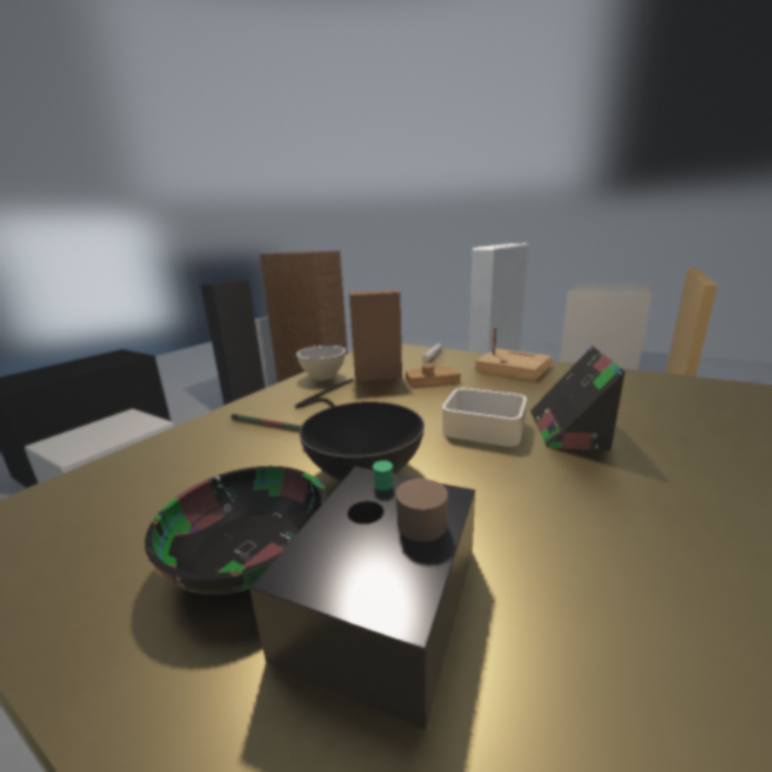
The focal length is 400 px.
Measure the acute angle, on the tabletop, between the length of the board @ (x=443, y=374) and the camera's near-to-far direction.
82 deg
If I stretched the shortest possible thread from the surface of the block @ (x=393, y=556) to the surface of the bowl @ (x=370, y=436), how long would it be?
17 mm
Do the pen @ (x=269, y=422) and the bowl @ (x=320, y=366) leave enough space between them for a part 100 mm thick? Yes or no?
yes
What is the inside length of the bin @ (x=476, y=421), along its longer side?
82 mm
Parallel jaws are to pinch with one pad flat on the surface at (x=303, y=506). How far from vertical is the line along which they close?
46 deg
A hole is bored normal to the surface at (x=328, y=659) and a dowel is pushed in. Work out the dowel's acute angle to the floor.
0 deg
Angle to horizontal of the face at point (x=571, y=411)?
54 deg
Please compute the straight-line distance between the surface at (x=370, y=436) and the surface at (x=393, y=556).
215 mm
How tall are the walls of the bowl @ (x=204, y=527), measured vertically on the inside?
30 mm
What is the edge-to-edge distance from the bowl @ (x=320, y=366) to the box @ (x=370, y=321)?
12 mm
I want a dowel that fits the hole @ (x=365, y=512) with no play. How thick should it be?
24 mm
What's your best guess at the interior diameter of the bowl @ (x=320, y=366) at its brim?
76 mm
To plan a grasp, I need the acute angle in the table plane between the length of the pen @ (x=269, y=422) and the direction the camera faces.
66 deg
